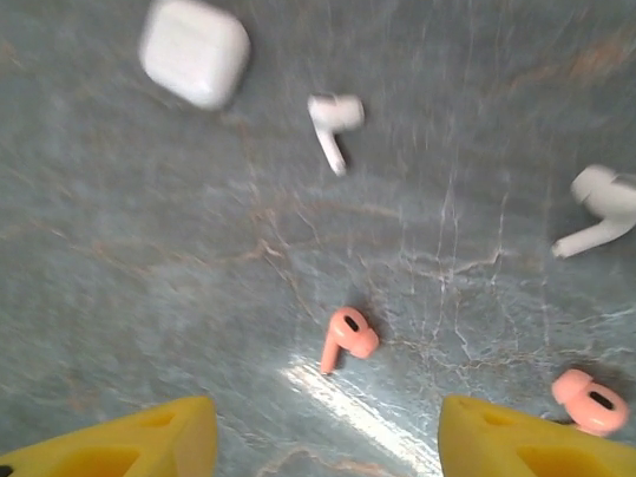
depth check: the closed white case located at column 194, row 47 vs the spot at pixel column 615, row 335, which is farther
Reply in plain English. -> Checking the closed white case located at column 194, row 47 against the spot at pixel column 615, row 335, the farther from the camera turns out to be the closed white case located at column 194, row 47.
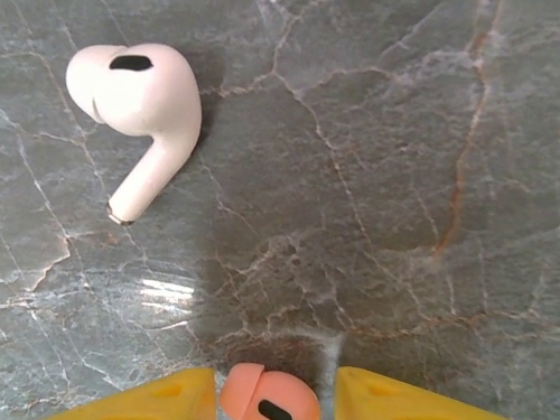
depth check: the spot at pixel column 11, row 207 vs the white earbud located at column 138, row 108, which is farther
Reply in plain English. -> Checking the spot at pixel column 11, row 207 against the white earbud located at column 138, row 108, the farther from the camera turns out to be the spot at pixel column 11, row 207.
